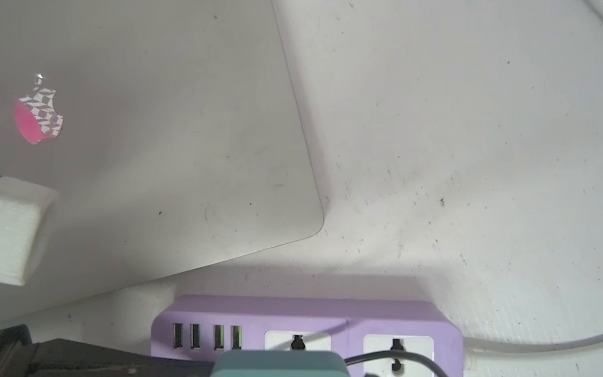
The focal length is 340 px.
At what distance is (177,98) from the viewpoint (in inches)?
7.21

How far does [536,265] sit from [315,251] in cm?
11.7

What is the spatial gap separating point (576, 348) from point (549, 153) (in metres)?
0.10

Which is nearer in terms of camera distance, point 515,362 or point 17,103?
point 17,103

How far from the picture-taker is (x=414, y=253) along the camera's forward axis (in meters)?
0.20

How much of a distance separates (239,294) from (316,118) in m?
0.10

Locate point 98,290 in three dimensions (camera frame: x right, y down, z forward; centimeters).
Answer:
(-12.0, 5.6, 18.2)

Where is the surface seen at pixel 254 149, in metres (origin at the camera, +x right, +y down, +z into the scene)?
(-0.027, -0.020, 0.186)

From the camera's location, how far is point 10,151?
6.91 inches

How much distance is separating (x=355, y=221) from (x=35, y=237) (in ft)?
0.51

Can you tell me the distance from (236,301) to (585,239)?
0.19 m

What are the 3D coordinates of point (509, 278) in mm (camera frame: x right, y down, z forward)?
(110, 46, 202)

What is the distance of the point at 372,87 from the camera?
203mm

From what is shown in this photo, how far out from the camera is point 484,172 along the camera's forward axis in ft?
0.67

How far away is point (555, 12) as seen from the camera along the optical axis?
20.9 centimetres

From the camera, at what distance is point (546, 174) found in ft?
0.67

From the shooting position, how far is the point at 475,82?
8.11 inches

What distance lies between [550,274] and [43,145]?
289 mm

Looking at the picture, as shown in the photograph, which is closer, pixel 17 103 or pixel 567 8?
pixel 17 103

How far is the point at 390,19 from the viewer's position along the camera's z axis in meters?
0.20
